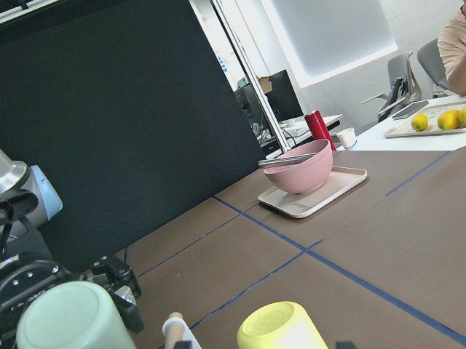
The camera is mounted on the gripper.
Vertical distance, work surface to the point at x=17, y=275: 27.1 centimeters
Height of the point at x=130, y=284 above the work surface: 21.7 centimeters
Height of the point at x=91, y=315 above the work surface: 23.3 centimeters
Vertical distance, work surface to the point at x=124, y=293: 21.8 centimeters
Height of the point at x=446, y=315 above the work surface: 0.0 centimeters
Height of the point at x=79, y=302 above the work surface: 24.1 centimeters
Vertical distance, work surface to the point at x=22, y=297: 25.4 centimeters
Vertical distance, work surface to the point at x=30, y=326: 24.8 centimeters
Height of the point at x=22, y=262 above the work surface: 27.7 centimeters
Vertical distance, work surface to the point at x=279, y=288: 0.0 centimeters
